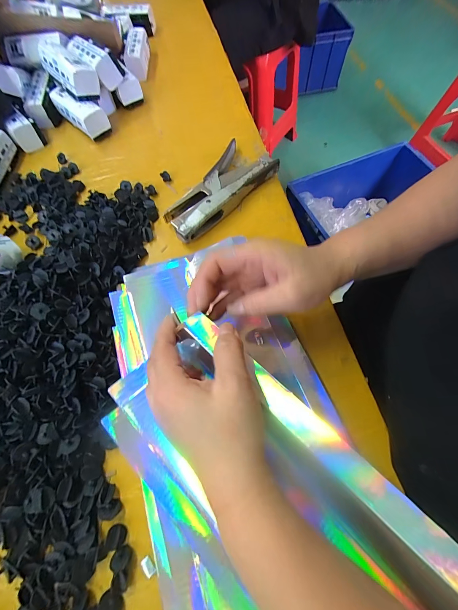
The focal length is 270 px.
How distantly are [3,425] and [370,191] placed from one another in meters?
1.35

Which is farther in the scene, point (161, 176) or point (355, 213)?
point (355, 213)

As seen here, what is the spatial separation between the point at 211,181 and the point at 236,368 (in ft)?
0.94

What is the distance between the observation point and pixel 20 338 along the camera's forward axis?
0.930ft

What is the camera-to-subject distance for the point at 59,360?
10.98 inches

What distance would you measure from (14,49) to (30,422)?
2.004 ft

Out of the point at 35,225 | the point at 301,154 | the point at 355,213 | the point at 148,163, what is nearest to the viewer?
the point at 35,225

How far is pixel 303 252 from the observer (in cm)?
22.7

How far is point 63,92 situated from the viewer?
44.2 centimetres

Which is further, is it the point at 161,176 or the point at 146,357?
the point at 161,176

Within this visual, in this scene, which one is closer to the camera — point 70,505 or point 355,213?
point 70,505

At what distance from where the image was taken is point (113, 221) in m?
0.35

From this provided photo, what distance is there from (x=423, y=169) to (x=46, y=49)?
1346mm

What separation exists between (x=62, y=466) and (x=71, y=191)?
1.198 feet

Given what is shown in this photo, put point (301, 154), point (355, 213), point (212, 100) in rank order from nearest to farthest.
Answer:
point (212, 100) < point (355, 213) < point (301, 154)

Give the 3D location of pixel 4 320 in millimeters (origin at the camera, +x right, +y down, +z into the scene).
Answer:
(-238, 16, 288)

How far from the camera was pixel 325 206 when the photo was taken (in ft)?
3.24

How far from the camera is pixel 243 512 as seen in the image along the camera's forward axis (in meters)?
0.16

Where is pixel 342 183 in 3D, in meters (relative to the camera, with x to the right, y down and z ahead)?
(0.447, -0.480, 1.076)

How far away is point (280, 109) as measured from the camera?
4.561 ft

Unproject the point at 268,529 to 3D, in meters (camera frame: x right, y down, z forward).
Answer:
(0.022, 0.126, 0.153)

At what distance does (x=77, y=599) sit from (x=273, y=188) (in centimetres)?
48.0

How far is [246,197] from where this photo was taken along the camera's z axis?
1.278 ft
